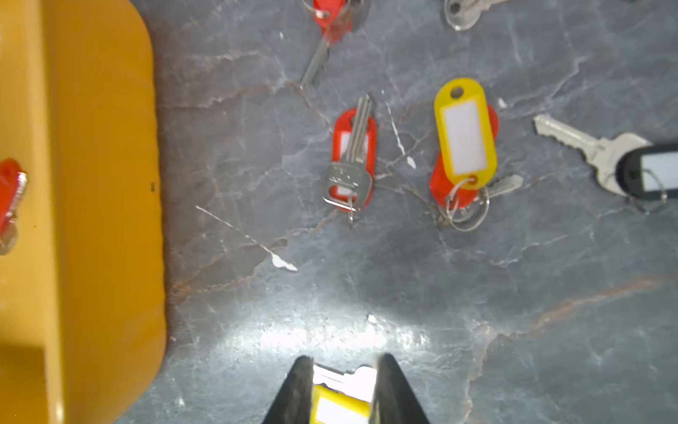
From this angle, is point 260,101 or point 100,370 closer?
point 100,370

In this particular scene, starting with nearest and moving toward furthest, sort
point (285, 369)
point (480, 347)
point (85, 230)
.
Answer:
point (85, 230) < point (480, 347) < point (285, 369)

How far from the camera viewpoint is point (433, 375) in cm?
14.5

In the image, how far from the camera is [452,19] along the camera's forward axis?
0.13 m

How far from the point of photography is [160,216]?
16.1cm

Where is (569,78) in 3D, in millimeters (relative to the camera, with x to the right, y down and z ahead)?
(105, -57, 124)

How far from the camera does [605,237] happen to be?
0.413 feet

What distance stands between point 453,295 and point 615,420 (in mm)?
88

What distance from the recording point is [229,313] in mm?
165

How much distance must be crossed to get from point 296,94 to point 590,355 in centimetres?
18.4

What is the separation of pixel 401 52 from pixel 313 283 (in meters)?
0.12

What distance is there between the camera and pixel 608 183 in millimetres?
122

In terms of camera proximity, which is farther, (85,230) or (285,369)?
(285,369)

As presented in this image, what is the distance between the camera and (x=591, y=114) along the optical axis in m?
0.12

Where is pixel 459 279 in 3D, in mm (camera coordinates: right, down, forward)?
(59, 31, 139)

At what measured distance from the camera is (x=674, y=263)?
121mm

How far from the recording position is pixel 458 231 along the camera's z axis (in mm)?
138

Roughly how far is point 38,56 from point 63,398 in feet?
0.36

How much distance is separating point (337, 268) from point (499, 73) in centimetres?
11.9

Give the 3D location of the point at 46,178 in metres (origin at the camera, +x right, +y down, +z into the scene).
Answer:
(-0.102, -0.011, 0.100)

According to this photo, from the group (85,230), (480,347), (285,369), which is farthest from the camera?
(285,369)

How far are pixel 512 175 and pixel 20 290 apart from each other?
0.30 metres

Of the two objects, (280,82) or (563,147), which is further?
(280,82)
